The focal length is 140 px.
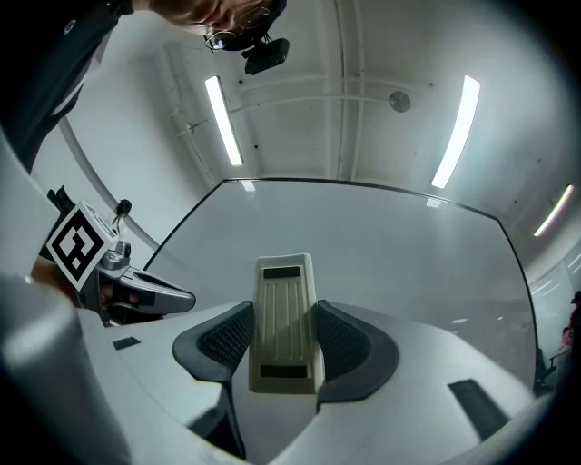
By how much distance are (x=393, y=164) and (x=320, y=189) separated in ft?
6.952

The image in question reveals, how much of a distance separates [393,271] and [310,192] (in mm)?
307

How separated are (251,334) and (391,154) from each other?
2.426 meters

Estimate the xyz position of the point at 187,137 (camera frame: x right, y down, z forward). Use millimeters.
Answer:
(-1705, -1580, 1680)

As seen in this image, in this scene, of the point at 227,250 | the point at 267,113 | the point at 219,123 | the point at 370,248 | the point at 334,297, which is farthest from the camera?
the point at 267,113

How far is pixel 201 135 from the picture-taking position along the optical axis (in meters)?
1.781

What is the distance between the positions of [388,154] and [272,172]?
1.853 m

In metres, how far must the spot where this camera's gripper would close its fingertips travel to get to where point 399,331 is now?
0.208

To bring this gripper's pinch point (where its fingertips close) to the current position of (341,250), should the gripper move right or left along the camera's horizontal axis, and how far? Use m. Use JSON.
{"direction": "right", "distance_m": 0.110}

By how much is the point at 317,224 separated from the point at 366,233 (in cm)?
11.3

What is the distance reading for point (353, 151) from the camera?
1607 millimetres

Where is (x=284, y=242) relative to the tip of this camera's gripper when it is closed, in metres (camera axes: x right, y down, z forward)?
(-0.006, -0.033, 0.195)

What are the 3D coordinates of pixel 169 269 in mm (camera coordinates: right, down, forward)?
(-327, 98, 294)

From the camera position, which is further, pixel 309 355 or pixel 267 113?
pixel 267 113

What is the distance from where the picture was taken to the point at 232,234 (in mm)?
339

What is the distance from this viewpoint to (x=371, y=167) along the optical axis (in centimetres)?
180.6

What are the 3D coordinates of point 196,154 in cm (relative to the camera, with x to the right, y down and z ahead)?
(-163.9, -136.4, 193.1)

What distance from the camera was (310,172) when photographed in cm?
212.3

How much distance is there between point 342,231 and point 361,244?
0.170ft

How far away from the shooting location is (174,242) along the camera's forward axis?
35.8 centimetres

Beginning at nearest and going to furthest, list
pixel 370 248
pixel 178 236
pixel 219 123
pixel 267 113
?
pixel 370 248 < pixel 178 236 < pixel 219 123 < pixel 267 113

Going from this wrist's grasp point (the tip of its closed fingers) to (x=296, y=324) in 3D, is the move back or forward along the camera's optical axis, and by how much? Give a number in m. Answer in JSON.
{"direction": "back", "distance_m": 0.020}

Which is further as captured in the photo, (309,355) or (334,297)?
(334,297)

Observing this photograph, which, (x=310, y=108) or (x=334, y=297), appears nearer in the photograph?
(x=334, y=297)

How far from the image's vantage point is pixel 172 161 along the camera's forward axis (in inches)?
66.97

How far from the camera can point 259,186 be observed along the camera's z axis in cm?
48.0

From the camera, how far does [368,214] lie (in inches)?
12.39
